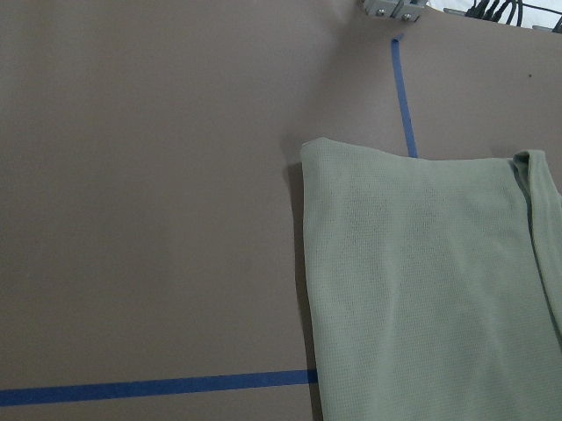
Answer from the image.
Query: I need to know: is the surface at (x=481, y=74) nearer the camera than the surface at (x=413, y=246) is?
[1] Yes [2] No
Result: 2
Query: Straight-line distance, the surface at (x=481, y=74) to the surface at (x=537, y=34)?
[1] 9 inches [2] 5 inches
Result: 2
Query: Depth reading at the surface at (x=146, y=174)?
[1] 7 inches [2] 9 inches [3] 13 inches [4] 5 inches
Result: 3
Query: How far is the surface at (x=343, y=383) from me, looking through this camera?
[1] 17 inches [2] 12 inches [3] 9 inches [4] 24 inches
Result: 2
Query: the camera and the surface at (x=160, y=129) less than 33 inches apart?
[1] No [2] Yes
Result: 2
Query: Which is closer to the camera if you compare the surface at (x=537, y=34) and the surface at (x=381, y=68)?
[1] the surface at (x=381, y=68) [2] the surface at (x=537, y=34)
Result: 1
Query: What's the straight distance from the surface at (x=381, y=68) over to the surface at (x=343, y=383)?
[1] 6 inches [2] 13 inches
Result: 2
